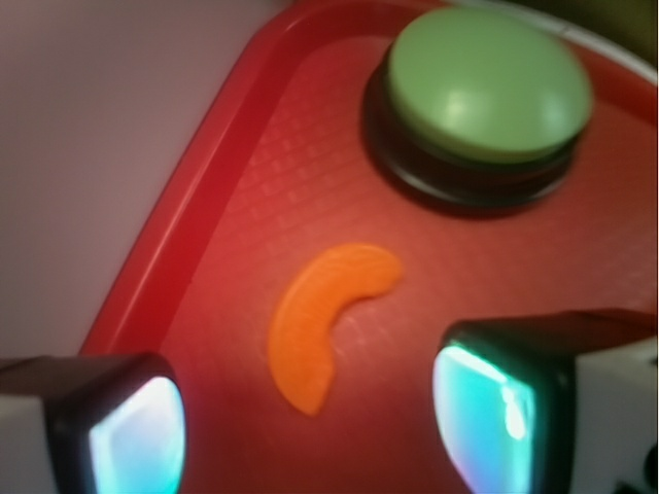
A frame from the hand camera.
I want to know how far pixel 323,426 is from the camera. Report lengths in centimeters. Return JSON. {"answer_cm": 11.3}
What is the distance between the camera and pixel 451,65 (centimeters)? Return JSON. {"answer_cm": 11.0}
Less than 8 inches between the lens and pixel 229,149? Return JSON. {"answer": true}
